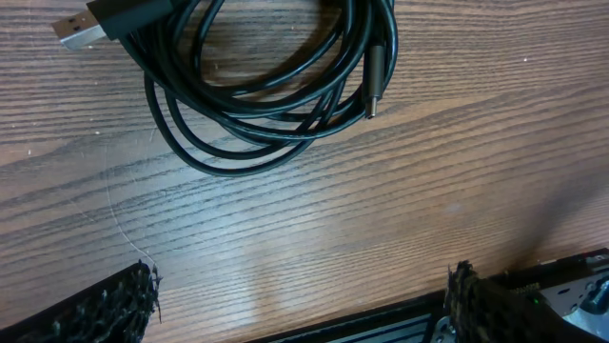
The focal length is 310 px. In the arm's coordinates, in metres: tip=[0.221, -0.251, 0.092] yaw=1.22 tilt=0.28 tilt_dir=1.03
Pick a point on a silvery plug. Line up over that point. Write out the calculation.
Silvery plug: at (78, 28)
Where the gripper would land: (257, 150)
Gap right in the picture ~ -0.061 m
Gap up in the picture ~ 0.067 m
Picture right, in the arm's axes = (cos(yaw), sin(yaw)) = (cos(1.22), sin(1.22)) = (0.344, 0.939)
Picture up, in the arm's axes = (-sin(yaw), cos(yaw)) = (-0.939, 0.344)
Move = gap right * picture right + gap up * picture up = -0.061 * (0.344, 0.939) + 0.067 * (-0.939, 0.344) = (-0.084, -0.034) m
Target = tip + move = (0.221, -0.251) + (-0.084, -0.034) = (0.137, -0.285) m
Distance to move = sqrt((-0.084)**2 + (-0.034)**2) = 0.091 m
Lined up before the move (within 0.02 m)? 0.091 >= 0.02, so no
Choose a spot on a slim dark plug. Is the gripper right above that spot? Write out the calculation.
Slim dark plug: at (374, 85)
Where the gripper would land: (257, 150)
Gap right in the picture ~ 0.042 m
Gap up in the picture ~ 0.046 m
Picture right, in the arm's axes = (cos(yaw), sin(yaw)) = (cos(1.22), sin(1.22)) = (0.344, 0.939)
Picture up, in the arm's axes = (-sin(yaw), cos(yaw)) = (-0.939, 0.344)
Move = gap right * picture right + gap up * picture up = 0.042 * (0.344, 0.939) + 0.046 * (-0.939, 0.344) = (-0.029, 0.055) m
Target = tip + move = (0.221, -0.251) + (-0.029, 0.055) = (0.192, -0.196) m
Distance to move = sqrt((-0.029)**2 + 0.055**2) = 0.062 m
Lined up (within 0.02 m)? 0.062 >= 0.02, so no
